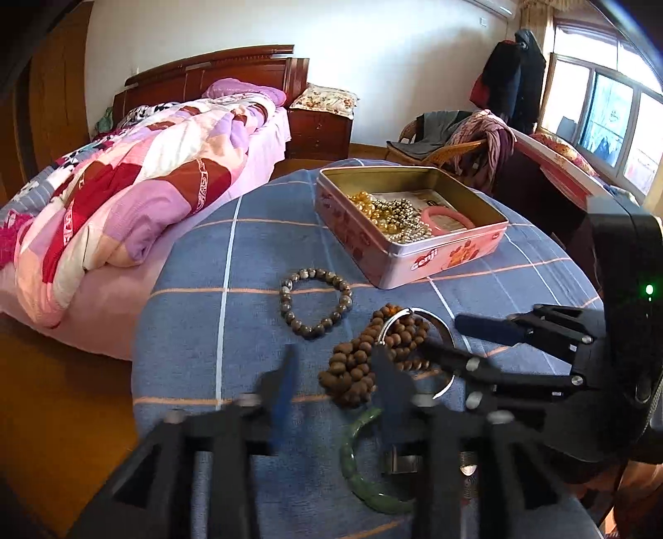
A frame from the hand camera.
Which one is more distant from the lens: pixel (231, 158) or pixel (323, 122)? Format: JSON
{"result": "pixel (323, 122)"}
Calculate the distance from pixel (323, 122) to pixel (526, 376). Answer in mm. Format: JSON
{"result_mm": 2135}
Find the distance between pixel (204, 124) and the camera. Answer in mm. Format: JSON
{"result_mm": 648}
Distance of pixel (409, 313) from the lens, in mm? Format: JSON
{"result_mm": 169}
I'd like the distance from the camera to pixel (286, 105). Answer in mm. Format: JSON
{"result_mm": 1680}
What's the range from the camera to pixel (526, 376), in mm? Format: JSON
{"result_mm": 90}
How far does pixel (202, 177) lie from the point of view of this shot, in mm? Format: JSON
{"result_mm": 488}
